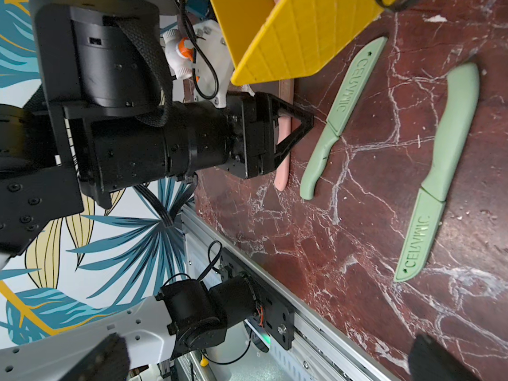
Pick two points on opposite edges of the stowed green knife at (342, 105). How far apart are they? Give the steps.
Physical size: about 16.3 cm
Opposite edges: (300, 195), (374, 40)
Size in the image = sqrt((374 - 300)^2 + (195 - 40)^2) = 172 px
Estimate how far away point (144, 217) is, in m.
0.685
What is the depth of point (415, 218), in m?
0.240
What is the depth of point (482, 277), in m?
0.213
